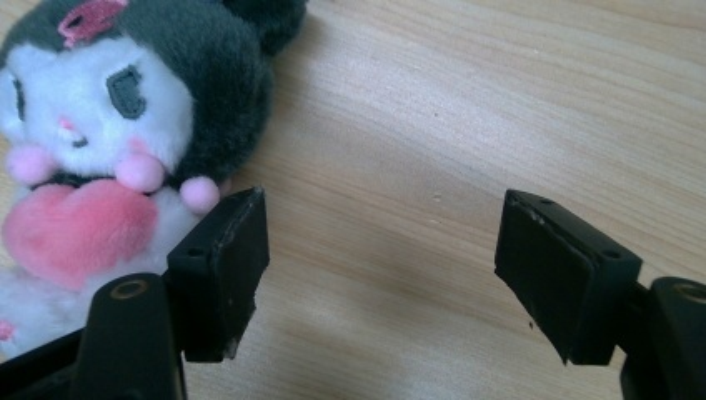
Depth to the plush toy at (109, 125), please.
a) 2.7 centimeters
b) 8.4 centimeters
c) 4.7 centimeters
b) 8.4 centimeters
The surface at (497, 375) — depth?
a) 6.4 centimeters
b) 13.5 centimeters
b) 13.5 centimeters
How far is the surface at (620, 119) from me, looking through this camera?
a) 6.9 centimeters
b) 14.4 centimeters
b) 14.4 centimeters
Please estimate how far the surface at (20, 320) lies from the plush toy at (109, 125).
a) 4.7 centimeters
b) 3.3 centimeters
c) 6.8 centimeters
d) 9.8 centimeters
a) 4.7 centimeters
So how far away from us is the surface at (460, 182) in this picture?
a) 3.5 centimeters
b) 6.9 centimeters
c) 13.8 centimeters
c) 13.8 centimeters
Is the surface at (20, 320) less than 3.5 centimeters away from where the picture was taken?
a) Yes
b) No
b) No
